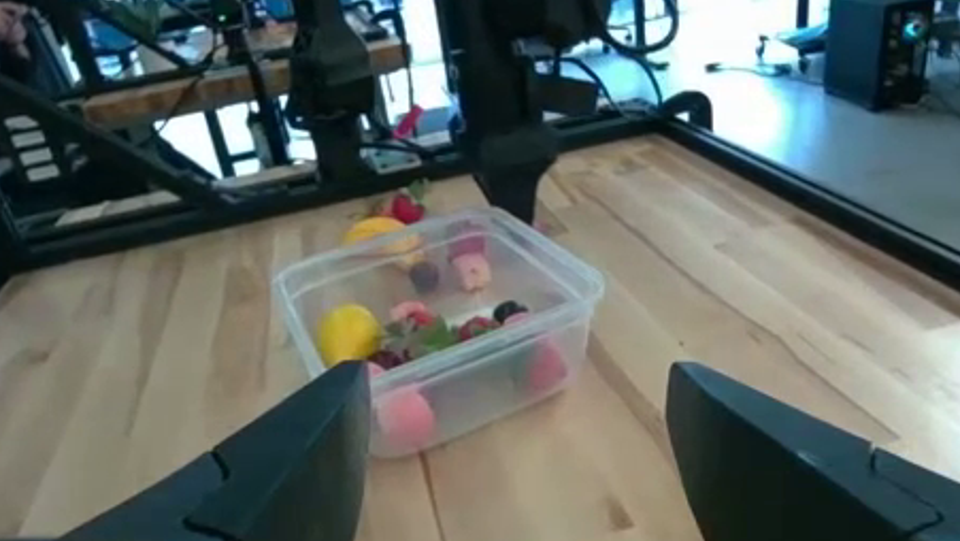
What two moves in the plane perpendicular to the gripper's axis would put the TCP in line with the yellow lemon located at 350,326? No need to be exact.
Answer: left: 9 cm, down: 13 cm
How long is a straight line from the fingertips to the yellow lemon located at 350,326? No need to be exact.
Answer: 34 cm
